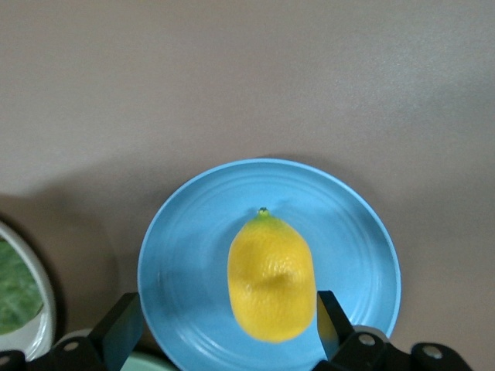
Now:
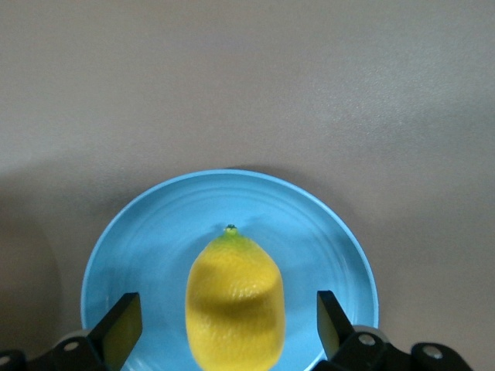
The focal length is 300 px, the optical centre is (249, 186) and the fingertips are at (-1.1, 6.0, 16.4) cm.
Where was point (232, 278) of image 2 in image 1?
[267, 252]
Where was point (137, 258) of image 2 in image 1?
[181, 242]
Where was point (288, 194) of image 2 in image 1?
[313, 178]
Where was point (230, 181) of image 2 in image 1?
[260, 169]
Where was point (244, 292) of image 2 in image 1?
[278, 264]
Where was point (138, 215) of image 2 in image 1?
[180, 204]
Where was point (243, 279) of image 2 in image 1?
[277, 252]
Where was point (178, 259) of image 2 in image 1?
[217, 240]
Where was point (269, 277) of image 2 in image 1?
[299, 251]
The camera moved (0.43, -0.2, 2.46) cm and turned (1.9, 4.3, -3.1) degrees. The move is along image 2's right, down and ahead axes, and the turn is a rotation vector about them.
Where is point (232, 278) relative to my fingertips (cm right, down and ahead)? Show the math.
Match in image 1: (267, 252)
Lens distortion: small
With the camera's turn undone = (267, 252) rotated by (-1.9, -4.3, 3.1) degrees = (241, 263)
Parallax in y = 263 - 278 = -15 px
Pixels from centre = 263 - 186 = 77 px
Depth = (focal length * move down - pixels from centre * move ahead) / parallax = (300 * (-0.2) - 77 * 2.46) / (-15) = (-60 - 189.42) / (-15) = -249.42 / (-15) = 16.6 cm
Right of the camera = (x - centre x) * depth / focal length = (232 - 249) * 16.6 / 300 = -0.9 cm
Down from the camera = (y - centre y) * depth / focal length = (278 - 186) * 16.6 / 300 = 5.1 cm
From the fingertips = (right, down, depth) - fingertips = (-0.9, 5.1, 16.6) - (-1.1, 6.0, 16.4) = (0.2, -0.9, 0.2) cm
Between the fingers? yes
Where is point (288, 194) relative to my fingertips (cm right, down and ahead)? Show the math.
Match in image 1: (313, 178)
Lens distortion: small
With the camera's turn undone = (313, 178) rotated by (-1.9, -4.3, 3.1) degrees = (290, 191)
Parallax in y = 191 - 194 = -3 px, too small to triangulate
Estimated depth: about 19.4 cm
Right of the camera = (x - centre x) * depth / focal length = (288 - 249) * 19.4 / 300 = 2.5 cm
Down from the camera = (y - centre y) * depth / focal length = (194 - 186) * 19.4 / 300 = 0.5 cm
From the fingertips = (right, down, depth) - fingertips = (2.5, 0.5, 19.4) - (-1.1, 6.0, 16.4) = (3.6, -5.5, 3.0) cm
Between the fingers? no
